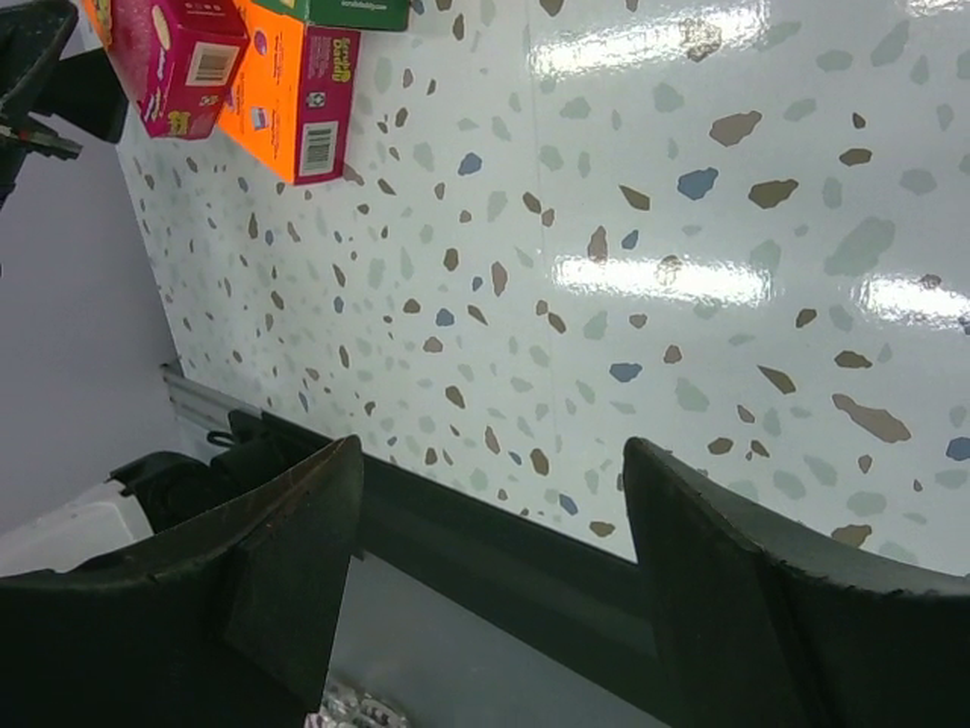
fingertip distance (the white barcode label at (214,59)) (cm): 34.9
